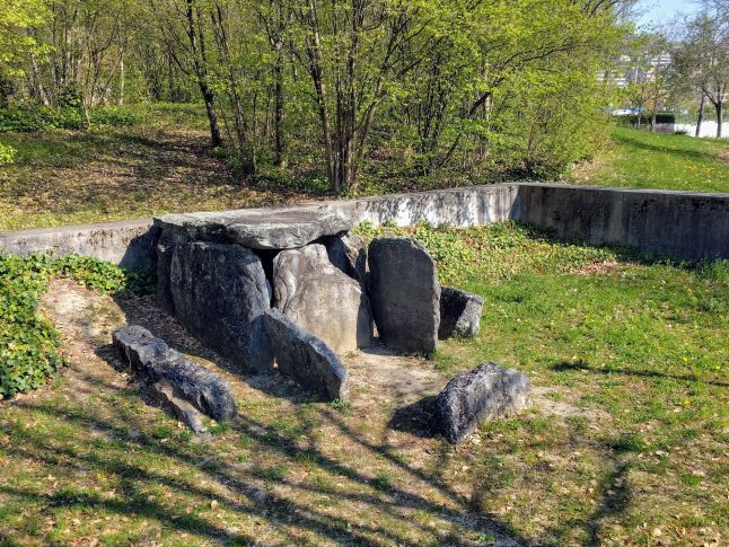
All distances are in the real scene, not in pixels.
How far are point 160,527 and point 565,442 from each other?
3816 mm

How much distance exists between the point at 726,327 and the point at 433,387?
4671 millimetres

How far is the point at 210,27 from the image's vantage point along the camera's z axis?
1557 centimetres

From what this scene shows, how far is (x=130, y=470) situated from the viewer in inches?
217

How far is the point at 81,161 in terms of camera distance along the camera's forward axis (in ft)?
51.9

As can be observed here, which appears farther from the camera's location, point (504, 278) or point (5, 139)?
point (5, 139)

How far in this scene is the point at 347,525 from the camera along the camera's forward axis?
4.97 m

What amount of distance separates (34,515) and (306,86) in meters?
9.98

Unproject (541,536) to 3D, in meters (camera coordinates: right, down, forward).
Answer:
(1.37, 2.04, 4.89)

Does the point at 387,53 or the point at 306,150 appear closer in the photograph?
the point at 387,53

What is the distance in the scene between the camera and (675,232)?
12322 millimetres

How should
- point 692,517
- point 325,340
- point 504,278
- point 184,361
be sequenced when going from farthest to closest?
1. point 504,278
2. point 325,340
3. point 184,361
4. point 692,517

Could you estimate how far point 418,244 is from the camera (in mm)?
8661

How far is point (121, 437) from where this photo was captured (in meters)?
6.06

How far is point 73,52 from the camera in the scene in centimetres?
1930

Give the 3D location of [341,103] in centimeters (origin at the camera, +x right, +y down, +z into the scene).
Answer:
(-49, -358, 1304)

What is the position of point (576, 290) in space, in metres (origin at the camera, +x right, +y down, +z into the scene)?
(3.64, 0.29, 10.85)

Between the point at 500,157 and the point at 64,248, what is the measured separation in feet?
37.6

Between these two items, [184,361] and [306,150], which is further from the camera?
[306,150]

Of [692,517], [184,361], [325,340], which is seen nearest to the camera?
[692,517]

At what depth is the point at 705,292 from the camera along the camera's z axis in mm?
10366

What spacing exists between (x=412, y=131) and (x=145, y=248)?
7.21 meters

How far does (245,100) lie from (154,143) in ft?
15.3
